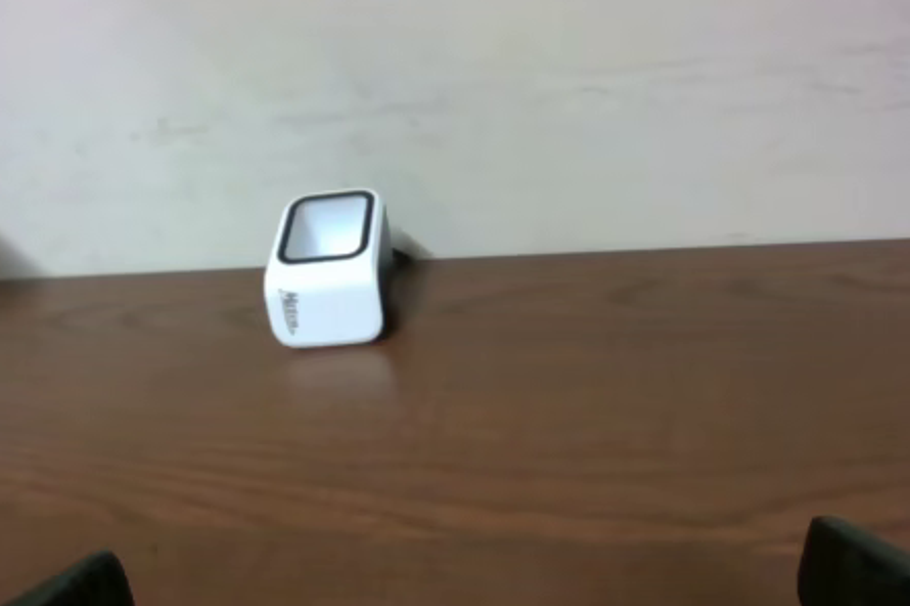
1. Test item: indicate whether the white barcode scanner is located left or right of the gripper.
Looks like left.
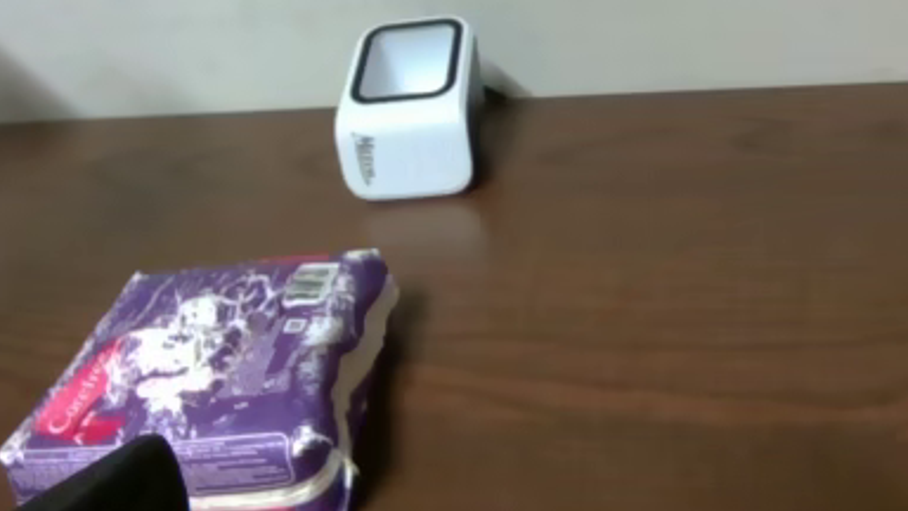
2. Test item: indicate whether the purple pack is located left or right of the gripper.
Looks like left.
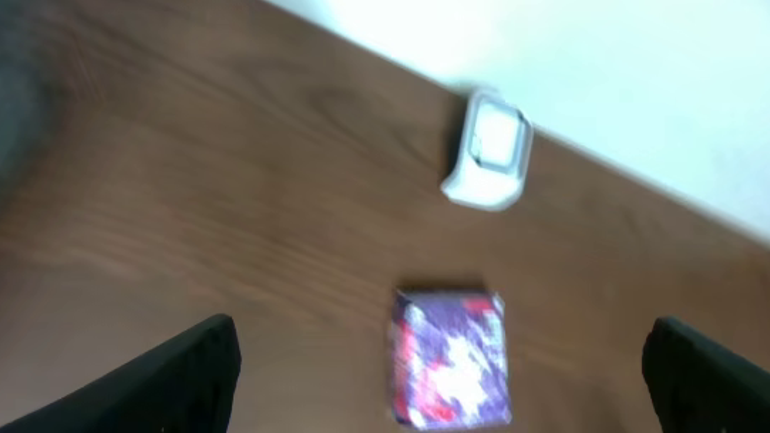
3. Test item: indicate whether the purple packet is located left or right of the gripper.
Looks like right.
